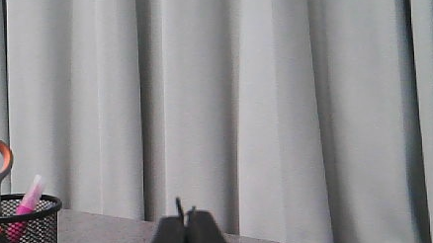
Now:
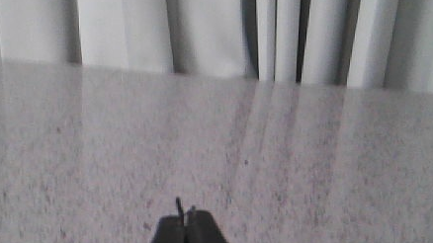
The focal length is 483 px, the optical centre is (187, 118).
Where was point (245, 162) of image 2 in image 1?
out of view
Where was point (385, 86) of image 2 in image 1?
out of view
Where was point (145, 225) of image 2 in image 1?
out of view
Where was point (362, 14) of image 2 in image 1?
out of view
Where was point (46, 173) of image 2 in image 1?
out of view
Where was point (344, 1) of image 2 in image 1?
out of view
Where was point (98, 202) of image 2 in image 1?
out of view
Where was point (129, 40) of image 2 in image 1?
[288, 214]
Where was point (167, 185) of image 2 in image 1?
out of view
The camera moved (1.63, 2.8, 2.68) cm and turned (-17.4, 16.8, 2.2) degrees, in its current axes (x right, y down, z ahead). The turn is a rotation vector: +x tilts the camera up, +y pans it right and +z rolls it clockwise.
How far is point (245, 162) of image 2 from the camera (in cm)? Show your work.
Match in image 1: out of view, so can't triangulate
Depth by eye ≈ 39.1 cm
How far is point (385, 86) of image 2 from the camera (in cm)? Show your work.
Match in image 1: out of view, so can't triangulate
Depth by eye ≈ 63.8 cm
